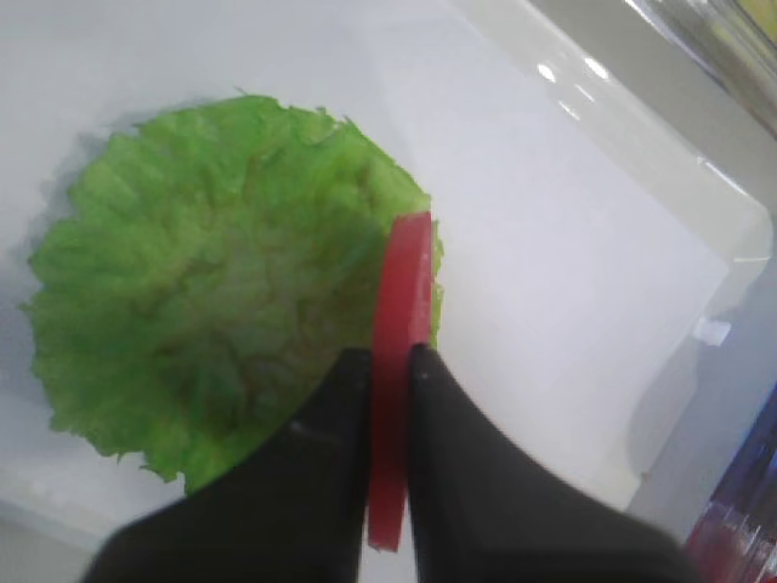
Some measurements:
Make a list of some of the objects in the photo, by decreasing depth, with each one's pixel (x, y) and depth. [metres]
- white plastic tray: [589, 245]; 0.228 m
- clear plastic container: [733, 40]; 0.198 m
- green lettuce leaf: [210, 267]; 0.170 m

